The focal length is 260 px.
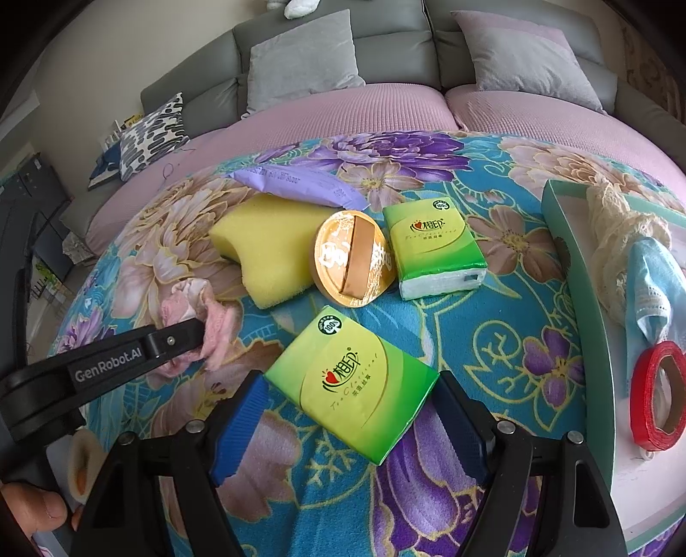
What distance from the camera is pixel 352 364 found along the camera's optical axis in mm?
106

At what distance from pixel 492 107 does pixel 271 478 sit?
0.604m

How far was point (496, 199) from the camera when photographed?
176mm

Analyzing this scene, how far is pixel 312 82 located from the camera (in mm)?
563

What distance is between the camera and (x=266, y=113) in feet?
1.824

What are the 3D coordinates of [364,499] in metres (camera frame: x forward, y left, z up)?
(0.092, -0.007, -0.086)

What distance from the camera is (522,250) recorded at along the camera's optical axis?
143 mm

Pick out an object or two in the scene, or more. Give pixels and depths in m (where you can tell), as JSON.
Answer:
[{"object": "teal tray", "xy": [570, 274], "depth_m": 0.114}, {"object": "red tape roll", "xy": [656, 402]}, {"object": "green tissue pack", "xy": [351, 394], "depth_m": 0.098}, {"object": "lace cloth", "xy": [617, 223]}, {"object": "purple packet", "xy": [296, 186], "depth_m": 0.156}, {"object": "blue mask", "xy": [660, 278]}]

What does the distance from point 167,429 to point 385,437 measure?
0.141m

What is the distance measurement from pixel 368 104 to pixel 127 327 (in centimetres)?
53.4

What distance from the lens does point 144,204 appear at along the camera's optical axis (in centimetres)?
58.7

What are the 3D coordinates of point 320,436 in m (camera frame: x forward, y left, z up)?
(0.113, 0.013, -0.064)

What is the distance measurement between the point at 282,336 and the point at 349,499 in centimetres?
9.5

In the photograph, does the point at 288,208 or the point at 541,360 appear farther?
the point at 288,208

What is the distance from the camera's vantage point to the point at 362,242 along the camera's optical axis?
13.4 centimetres

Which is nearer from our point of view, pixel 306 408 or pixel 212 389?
pixel 306 408

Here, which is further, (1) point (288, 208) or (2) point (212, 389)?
(1) point (288, 208)

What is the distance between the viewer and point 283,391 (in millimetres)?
102
